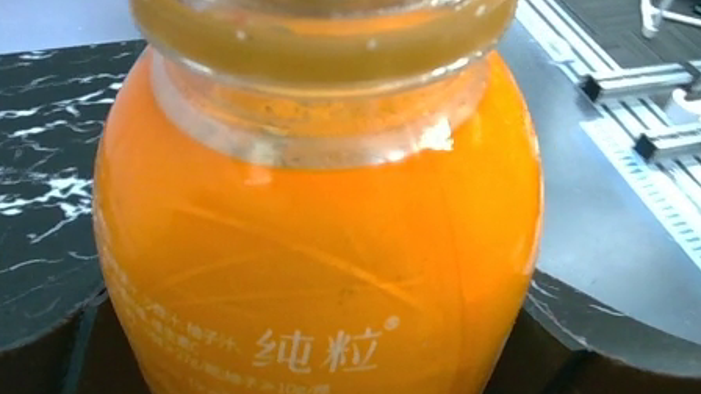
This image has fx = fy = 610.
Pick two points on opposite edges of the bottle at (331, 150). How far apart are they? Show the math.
Actual span ≈ 5.7 cm
Edges: (99, 150), (535, 150)
Span in pixels = 535 - 99 = 436 px
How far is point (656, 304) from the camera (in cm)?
57.8
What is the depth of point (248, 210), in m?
0.063
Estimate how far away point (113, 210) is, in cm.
7.4
